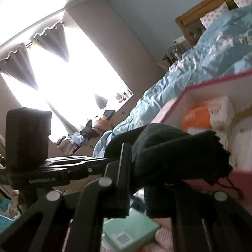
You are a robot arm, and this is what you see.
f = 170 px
1. Give me the depth of the spot at pixel (103, 45). Answer in meters. Number only.
2.48
2. Give me the depth of the spot at pixel (192, 53). Answer in meters. Number only.
1.58
3. Give me the depth of the spot at pixel (35, 42). Answer in meters. Number only.
2.22
